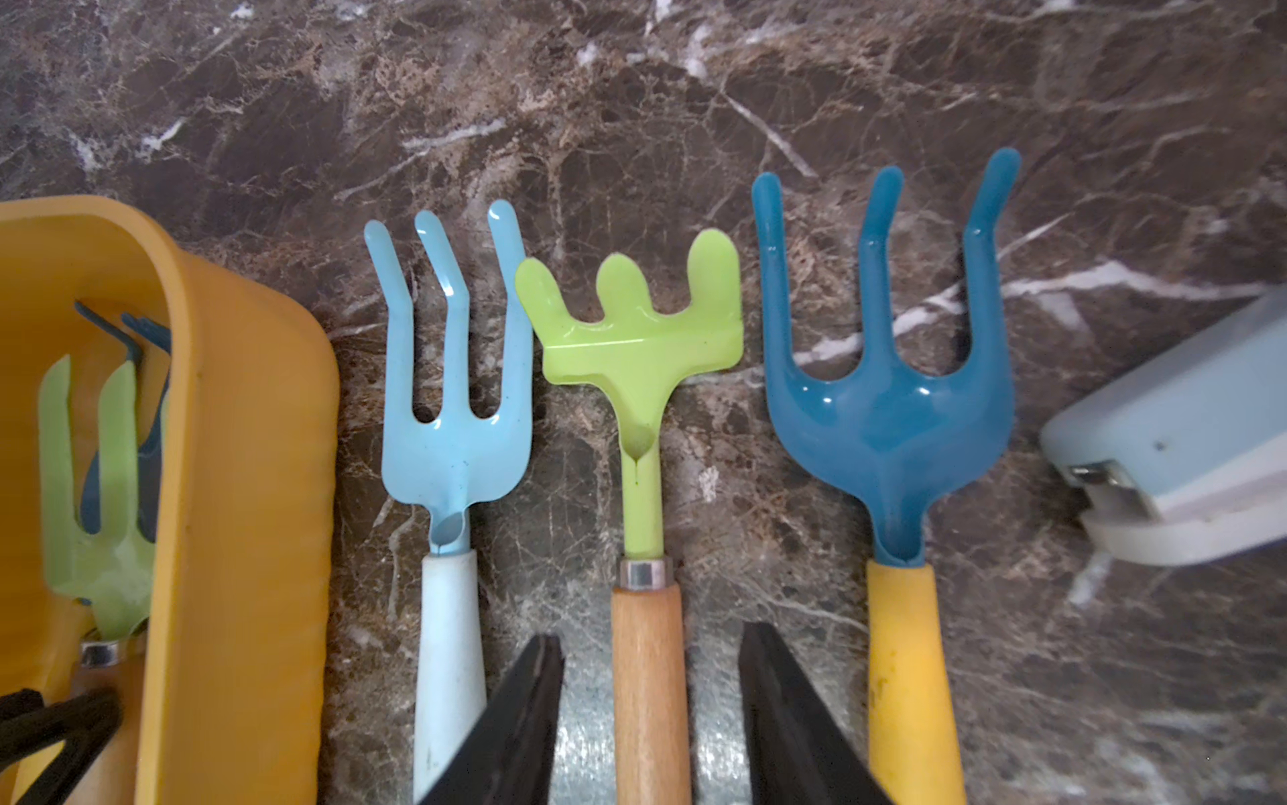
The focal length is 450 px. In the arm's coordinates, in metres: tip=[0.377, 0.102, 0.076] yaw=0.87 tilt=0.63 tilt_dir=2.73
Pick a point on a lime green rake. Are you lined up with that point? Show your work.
Lime green rake: at (636, 347)
Where the gripper would land, going straight down: (669, 601)
Error right in the picture ≈ -0.012 m
Error up in the picture ≈ 0.076 m
Picture right, in the arm's axes = (cos(yaw), sin(yaw)) = (cos(0.87), sin(0.87)) = (0.645, 0.764)
Picture up, in the arm's axes = (-sin(yaw), cos(yaw)) = (-0.764, 0.645)
Move = error right * picture right + error up * picture up = -0.012 * (0.645, 0.764) + 0.076 * (-0.764, 0.645) = (-0.066, 0.040) m
Target = tip + move = (0.377, 0.102) + (-0.066, 0.040) = (0.311, 0.142) m
Length of the move = sqrt((-0.066)^2 + 0.040^2) = 0.077 m
Lined up (within 0.02 m)? 0.077 >= 0.02, so no
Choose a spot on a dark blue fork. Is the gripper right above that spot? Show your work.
Dark blue fork: at (885, 418)
Where the gripper would land, going straight down: (669, 601)
Error right in the picture ≈ 0.068 m
Error up in the picture ≈ 0.053 m
Picture right, in the arm's axes = (cos(yaw), sin(yaw)) = (cos(0.87), sin(0.87)) = (0.645, 0.764)
Picture up, in the arm's axes = (-sin(yaw), cos(yaw)) = (-0.764, 0.645)
Move = error right * picture right + error up * picture up = 0.068 * (0.645, 0.764) + 0.053 * (-0.764, 0.645) = (0.003, 0.086) m
Target = tip + move = (0.377, 0.102) + (0.003, 0.086) = (0.380, 0.188) m
Length of the move = sqrt(0.003^2 + 0.086^2) = 0.086 m
Lined up (within 0.02 m)? 0.086 >= 0.02, so no
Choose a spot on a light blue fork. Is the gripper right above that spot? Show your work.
Light blue fork: at (452, 418)
Where the gripper would land, going straight down: (669, 601)
Error right in the picture ≈ -0.083 m
Error up in the picture ≈ 0.054 m
Picture right, in the arm's axes = (cos(yaw), sin(yaw)) = (cos(0.87), sin(0.87)) = (0.645, 0.764)
Picture up, in the arm's axes = (-sin(yaw), cos(yaw)) = (-0.764, 0.645)
Move = error right * picture right + error up * picture up = -0.083 * (0.645, 0.764) + 0.054 * (-0.764, 0.645) = (-0.095, -0.029) m
Target = tip + move = (0.377, 0.102) + (-0.095, -0.029) = (0.282, 0.073) m
Length of the move = sqrt((-0.095)^2 + (-0.029)^2) = 0.099 m
Lined up (within 0.02 m)? 0.099 >= 0.02, so no
